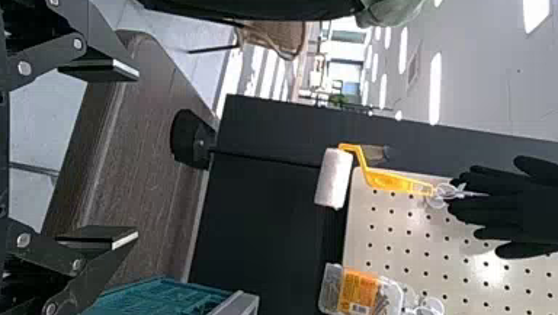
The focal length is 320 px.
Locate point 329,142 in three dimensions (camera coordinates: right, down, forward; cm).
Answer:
(9.0, -2.7, 57.2)

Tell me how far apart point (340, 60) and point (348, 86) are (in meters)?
0.405

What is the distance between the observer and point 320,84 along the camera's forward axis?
4.314m

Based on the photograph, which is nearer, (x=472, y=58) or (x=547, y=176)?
(x=547, y=176)

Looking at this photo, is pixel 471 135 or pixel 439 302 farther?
pixel 471 135

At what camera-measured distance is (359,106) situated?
4.158 meters

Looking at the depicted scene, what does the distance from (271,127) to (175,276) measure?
11.97 inches

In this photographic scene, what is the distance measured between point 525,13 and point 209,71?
242.7 centimetres

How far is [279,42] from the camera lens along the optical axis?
1778mm

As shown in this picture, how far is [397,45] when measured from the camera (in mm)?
4203

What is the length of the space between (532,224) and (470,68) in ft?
9.493

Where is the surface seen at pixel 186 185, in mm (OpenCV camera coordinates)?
(-152, 45, 514)

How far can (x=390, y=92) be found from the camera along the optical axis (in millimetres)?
4096

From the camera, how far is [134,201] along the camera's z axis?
365 mm

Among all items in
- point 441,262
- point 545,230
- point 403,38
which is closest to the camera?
point 545,230

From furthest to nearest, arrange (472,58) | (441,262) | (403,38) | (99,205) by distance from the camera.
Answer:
(403,38) → (472,58) → (441,262) → (99,205)

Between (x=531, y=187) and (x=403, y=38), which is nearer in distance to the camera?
(x=531, y=187)

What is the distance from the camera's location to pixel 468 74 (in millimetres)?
2795

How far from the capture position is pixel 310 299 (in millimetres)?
502

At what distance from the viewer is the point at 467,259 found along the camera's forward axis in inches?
19.25

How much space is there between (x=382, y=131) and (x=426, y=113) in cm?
299.4

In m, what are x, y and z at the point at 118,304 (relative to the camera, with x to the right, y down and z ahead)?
(-0.162, 0.148, 0.313)

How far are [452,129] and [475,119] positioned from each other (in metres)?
2.390
